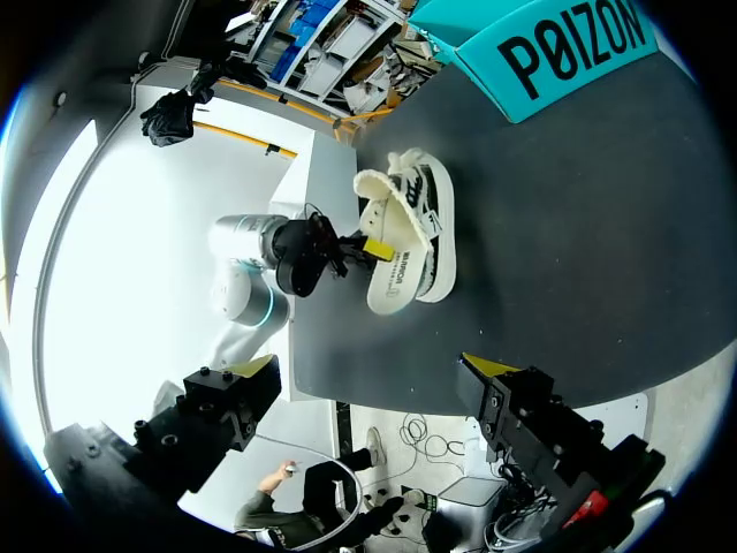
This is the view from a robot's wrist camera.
- Pixel x=316, y=92 is less than 120 cm from camera, true? Write 1 for yes and 0 for no.
- 0
- How far into the scene is pixel x=309, y=210, counting from the camera?
- 47.3 cm
- Report the depth value at pixel x=374, y=114.
- 174.5 cm
